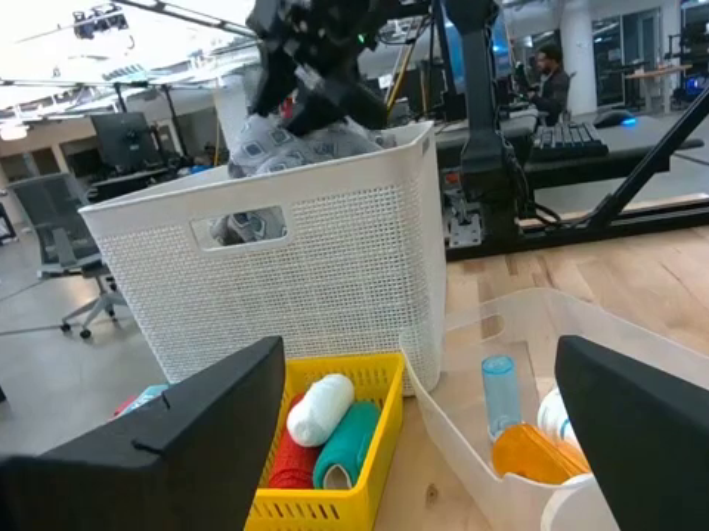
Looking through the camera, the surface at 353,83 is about 16.8 inches away.
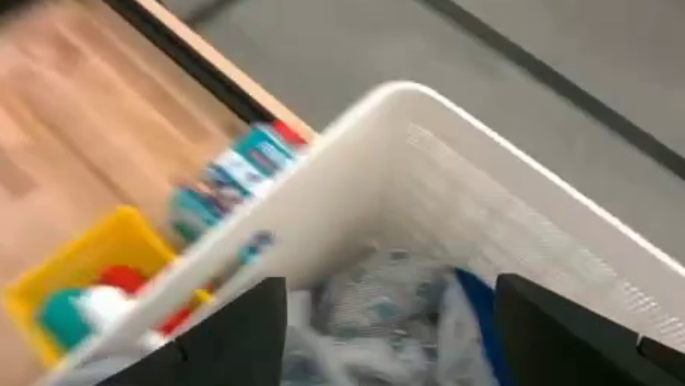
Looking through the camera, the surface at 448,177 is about 11.6 inches away.
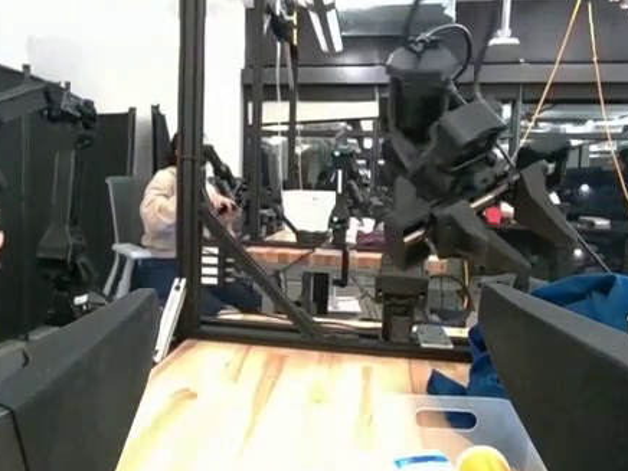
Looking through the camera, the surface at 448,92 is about 16.9 inches away.
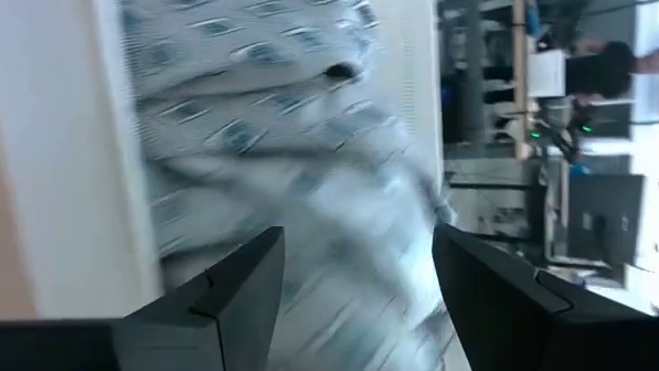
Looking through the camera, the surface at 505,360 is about 2.7 inches away.
